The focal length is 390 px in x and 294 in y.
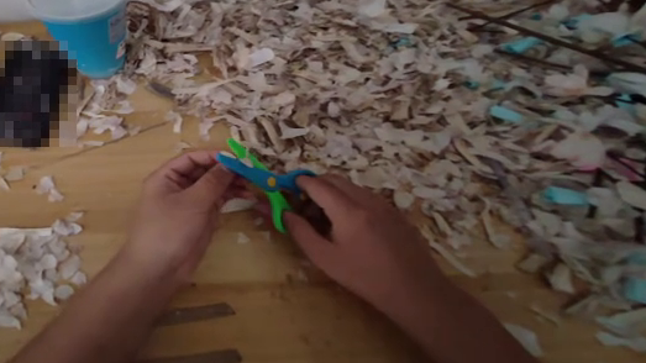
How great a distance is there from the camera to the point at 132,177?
36.5 cm

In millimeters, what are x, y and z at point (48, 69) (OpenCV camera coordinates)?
(-267, -142, 331)

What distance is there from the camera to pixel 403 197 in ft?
1.447

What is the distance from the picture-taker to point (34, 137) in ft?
1.148

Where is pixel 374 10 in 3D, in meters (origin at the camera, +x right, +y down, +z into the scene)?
(0.066, -0.248, 0.469)

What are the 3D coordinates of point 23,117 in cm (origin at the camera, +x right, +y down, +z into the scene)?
(-29.7, -7.3, 33.8)

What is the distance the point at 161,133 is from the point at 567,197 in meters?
0.344

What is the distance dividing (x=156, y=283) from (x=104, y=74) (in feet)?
0.936

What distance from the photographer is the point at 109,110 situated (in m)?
0.375

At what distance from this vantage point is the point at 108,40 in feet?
1.014

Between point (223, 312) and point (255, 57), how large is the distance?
1.053 feet

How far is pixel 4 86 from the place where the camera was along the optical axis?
32.0 centimetres

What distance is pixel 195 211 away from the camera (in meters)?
0.297

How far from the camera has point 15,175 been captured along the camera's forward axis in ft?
1.061

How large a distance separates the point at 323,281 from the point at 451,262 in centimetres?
10.8

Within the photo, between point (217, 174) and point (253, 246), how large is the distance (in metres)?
0.108

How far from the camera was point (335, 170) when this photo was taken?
43.6 centimetres
